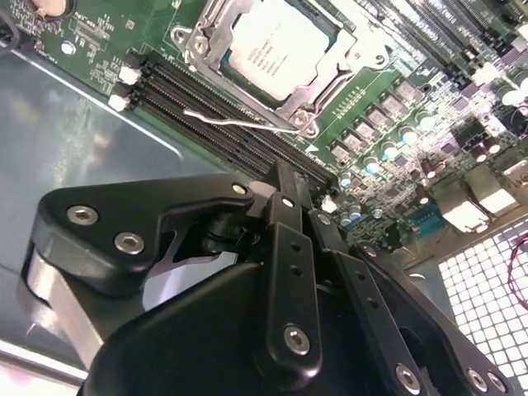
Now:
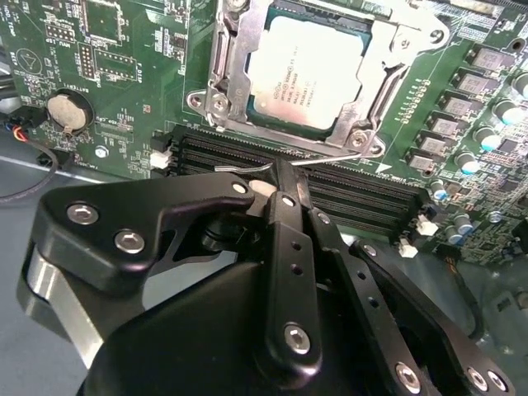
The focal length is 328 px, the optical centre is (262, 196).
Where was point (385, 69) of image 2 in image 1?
[337, 70]
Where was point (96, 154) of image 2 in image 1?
[61, 48]
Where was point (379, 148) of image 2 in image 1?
[314, 131]
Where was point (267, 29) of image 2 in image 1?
[261, 0]
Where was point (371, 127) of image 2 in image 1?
[313, 111]
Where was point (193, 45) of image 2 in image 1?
out of view
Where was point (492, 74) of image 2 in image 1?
[406, 103]
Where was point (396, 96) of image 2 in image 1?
[338, 94]
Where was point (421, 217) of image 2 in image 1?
[327, 196]
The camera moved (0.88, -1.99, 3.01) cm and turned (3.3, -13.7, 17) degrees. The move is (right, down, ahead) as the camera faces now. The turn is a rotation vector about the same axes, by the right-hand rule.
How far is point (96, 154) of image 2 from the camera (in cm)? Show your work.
Same point in image 1: (61, 48)
Lens distortion: small
Without the rotation = (61, 48) rotated by (-3.3, 13.7, -17) degrees = (132, 131)
Disparity in x = 132 - 96 = 36 px
Pixels from centre = 132 - 262 = -130 px
Depth = (focal length · move right - pixels from centre · move ahead) / disparity = (328 · 0.88 - (-130) · 3.01) / 36 = (288.64 - (-391.3)) / 36 = 679.94 / 36 = 18.9 cm
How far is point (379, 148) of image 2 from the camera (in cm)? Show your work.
Same point in image 1: (314, 131)
Lens distortion: small
Without the rotation = (314, 131) rotated by (-3.3, 13.7, -17) degrees = (377, 122)
Disparity in y = 122 - 148 = -26 px
Pixels from centre = 122 - 196 = -74 px
Depth = (focal length · move down - pixels from centre · move ahead) / disparity = (328 · (-1.99) - (-74) · 3.01) / (-26) = (-652.72 - (-222.74)) / (-26) = -429.98 / (-26) = 16.5 cm
